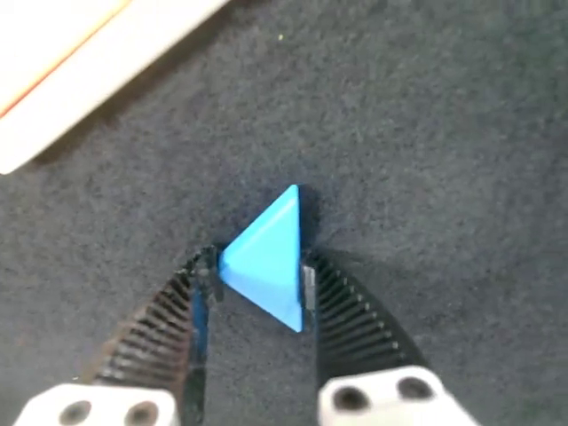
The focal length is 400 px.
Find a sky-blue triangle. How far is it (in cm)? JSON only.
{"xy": [271, 262], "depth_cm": 11.3}
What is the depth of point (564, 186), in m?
0.105
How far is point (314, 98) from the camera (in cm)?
9.9
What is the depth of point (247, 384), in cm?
15.3
